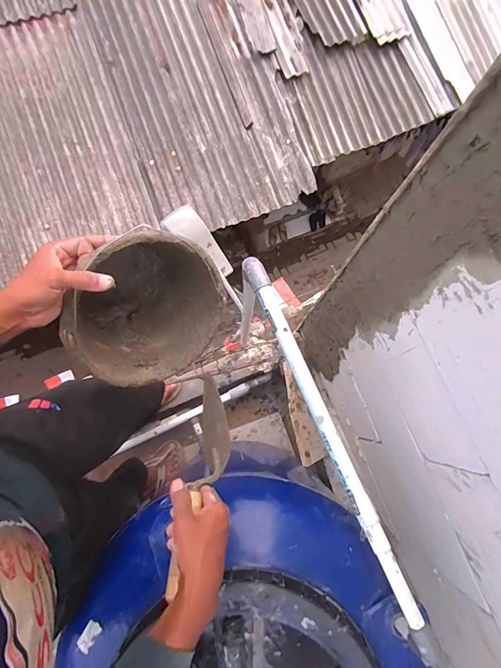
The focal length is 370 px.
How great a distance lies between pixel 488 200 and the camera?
358 mm

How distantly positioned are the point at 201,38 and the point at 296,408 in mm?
2329

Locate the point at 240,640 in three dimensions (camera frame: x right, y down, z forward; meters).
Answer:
(-0.013, 0.414, 0.495)

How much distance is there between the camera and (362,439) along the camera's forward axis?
105.8 centimetres

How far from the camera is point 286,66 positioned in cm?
224.0

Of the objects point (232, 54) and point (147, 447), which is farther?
point (232, 54)

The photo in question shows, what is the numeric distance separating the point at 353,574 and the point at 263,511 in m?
0.18

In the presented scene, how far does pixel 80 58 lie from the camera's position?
219.7 centimetres

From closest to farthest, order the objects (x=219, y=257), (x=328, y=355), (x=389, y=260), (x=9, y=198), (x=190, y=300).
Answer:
(x=389, y=260)
(x=190, y=300)
(x=328, y=355)
(x=219, y=257)
(x=9, y=198)

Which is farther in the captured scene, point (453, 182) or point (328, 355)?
point (328, 355)

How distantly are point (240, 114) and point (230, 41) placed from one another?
0.46m

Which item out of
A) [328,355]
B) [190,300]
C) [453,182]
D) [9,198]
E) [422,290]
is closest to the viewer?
[453,182]

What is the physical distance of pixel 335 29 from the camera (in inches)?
88.47

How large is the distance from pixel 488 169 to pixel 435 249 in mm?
116

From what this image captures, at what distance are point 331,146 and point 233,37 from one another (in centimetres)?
88.6

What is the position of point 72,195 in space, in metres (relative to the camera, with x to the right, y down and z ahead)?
(-1.064, -0.830, 2.193)

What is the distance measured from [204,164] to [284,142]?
1.666ft

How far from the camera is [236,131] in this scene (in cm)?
226.8

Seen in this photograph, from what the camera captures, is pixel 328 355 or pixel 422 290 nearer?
pixel 422 290

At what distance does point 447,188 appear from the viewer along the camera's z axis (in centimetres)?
40.3

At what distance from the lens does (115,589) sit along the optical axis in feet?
2.04

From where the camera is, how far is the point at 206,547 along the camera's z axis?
0.42 meters

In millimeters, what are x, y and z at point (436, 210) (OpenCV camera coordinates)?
(218, -145, 430)
